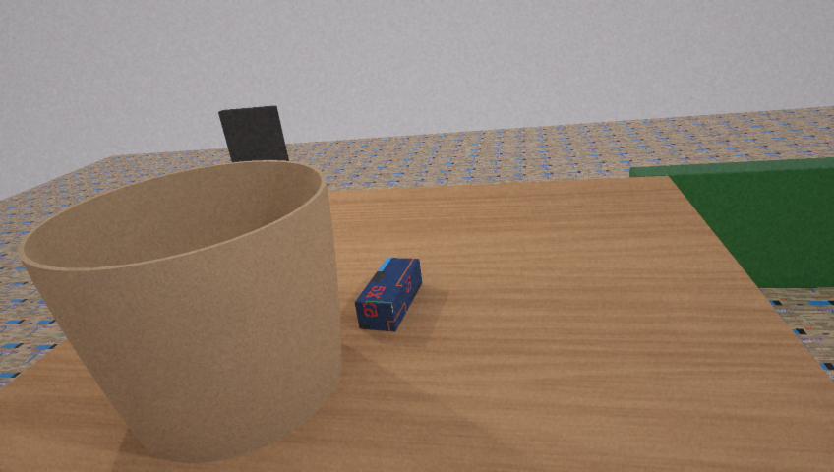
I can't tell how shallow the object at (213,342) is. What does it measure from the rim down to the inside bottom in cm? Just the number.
16.7
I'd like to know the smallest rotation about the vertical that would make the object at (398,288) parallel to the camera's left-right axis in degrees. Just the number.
73
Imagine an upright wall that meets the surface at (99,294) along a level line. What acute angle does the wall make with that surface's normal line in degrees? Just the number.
88
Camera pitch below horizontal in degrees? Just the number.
24
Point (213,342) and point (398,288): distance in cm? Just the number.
21.3
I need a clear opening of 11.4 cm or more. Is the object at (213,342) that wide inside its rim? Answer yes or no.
Yes
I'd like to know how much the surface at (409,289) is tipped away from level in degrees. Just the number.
90
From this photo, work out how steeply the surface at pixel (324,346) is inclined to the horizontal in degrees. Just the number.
83
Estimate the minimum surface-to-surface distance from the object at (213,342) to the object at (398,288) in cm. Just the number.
2.3
